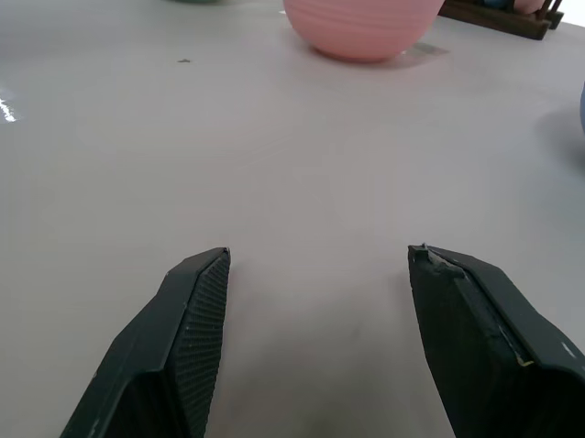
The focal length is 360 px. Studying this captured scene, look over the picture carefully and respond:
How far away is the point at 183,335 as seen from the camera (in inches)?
2.51

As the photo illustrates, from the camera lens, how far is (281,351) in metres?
0.10

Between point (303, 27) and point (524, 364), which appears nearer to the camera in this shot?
point (524, 364)

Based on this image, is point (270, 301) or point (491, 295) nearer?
point (491, 295)

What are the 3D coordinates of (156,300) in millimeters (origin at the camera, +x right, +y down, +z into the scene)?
(-27, 16, 70)

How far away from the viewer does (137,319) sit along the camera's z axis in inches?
2.60

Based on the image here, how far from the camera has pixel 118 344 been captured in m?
0.06

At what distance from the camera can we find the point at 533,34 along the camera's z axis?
0.48 meters

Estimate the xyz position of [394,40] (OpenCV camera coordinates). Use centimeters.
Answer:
(7.5, -13.1, 26.5)

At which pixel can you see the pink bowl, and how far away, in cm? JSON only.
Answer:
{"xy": [363, 27], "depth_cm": 25.1}

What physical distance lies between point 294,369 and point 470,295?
4.6 centimetres

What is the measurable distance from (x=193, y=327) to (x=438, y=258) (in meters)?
0.06

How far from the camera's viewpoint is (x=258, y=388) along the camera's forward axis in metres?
0.09

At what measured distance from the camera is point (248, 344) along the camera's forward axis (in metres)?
0.10

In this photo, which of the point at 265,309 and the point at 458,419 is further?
the point at 265,309

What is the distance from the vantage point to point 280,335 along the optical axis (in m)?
0.10

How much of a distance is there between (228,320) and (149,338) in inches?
1.54
